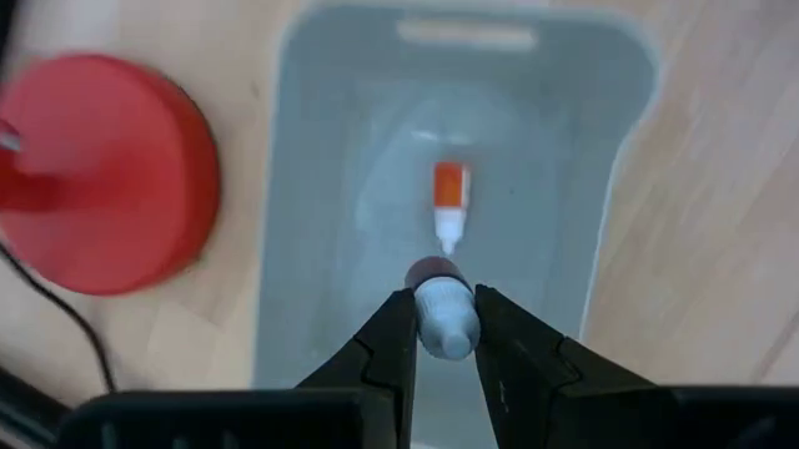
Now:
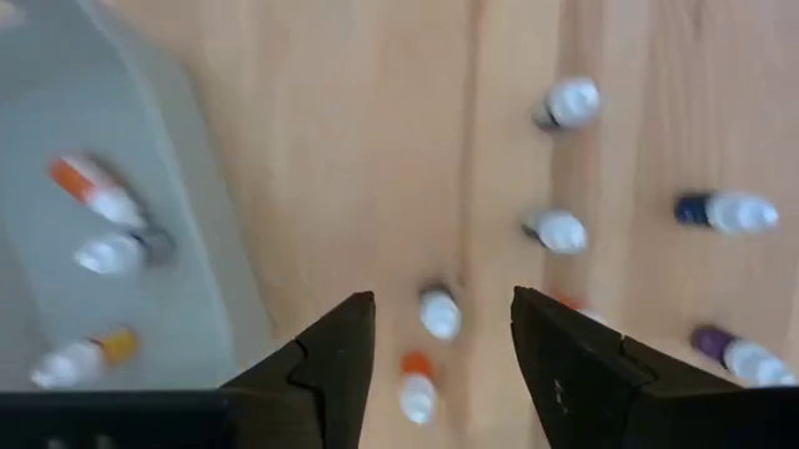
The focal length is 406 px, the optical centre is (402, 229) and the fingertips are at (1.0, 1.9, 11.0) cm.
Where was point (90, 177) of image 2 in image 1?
[463, 193]
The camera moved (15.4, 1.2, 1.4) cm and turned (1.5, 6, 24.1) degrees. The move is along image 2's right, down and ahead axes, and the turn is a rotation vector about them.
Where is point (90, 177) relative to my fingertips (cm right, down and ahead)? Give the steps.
Match in image 1: (463, 193)
Lens distortion: small
Corrected for the turn = (463, 193) rotated by (-1.5, -6, -24.1) degrees = (404, 191)
Disparity in x = 404 − 90 = 314 px
Pixels from centre = 404 − 402 = 2 px
Depth = (focal length × move right − pixels from centre × move ahead) ÷ disparity = (406 × 15.4 − 2 × 1.4) ÷ 314 = (6252.4 − 2.8) ÷ 314 = 6249.6 ÷ 314 = 19.9 cm
Right of the camera ≈ -15.6 cm
Down from the camera ≈ -2.6 cm
Offset = (right, down, depth) − fingertips = (-15.6, -2.6, 19.9) − (1.0, 1.9, 11.0) = (-16.6, -4.5, 8.9) cm
Would closing now pinch that exact spot? no
